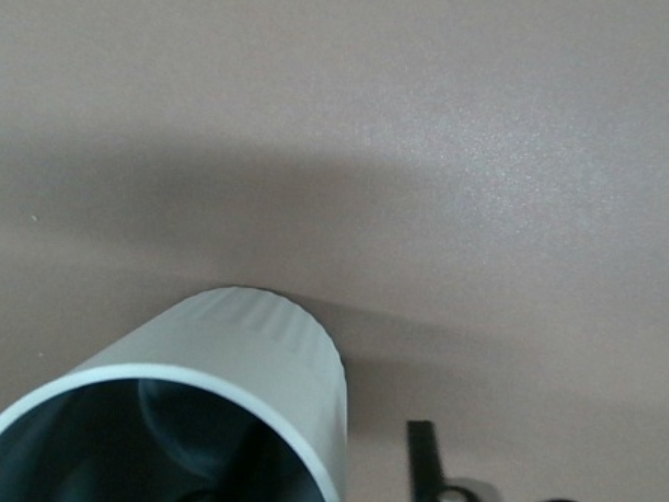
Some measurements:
1. Give an estimate of the distance between the spot at pixel (274, 177) and the cup at (166, 465). Use centimeters. Round it. Format: JSON
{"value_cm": 10}
2. So how far away from us is the cup at (166, 465) in this picture in centimeters? Round it. Format: JSON
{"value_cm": 20}
3. Tell me the distance from the viewpoint to the spot at pixel (274, 177). Use centimeters. Round it. Format: JSON
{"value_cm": 20}
4. Depth of the spot at pixel (309, 181) from the viewer in centimeters? Round it. Format: JSON
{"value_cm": 20}
